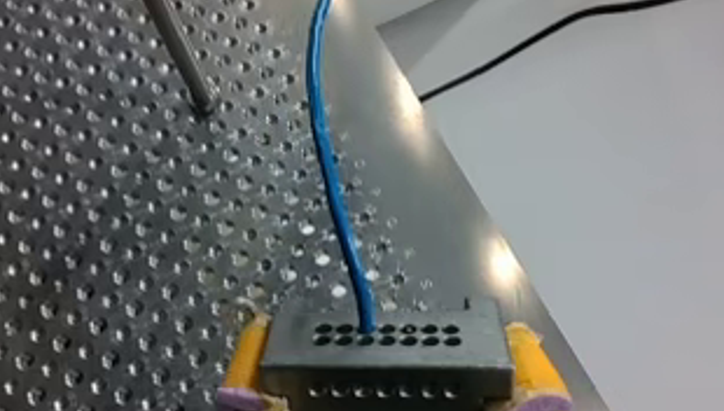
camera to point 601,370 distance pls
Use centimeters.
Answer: 99.0 cm
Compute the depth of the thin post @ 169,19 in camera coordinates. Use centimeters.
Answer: 35.1 cm
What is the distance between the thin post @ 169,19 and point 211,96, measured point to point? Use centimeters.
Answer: 6.8 cm
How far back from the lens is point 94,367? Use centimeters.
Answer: 36.1 cm
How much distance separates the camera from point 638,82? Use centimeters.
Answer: 120.4 cm
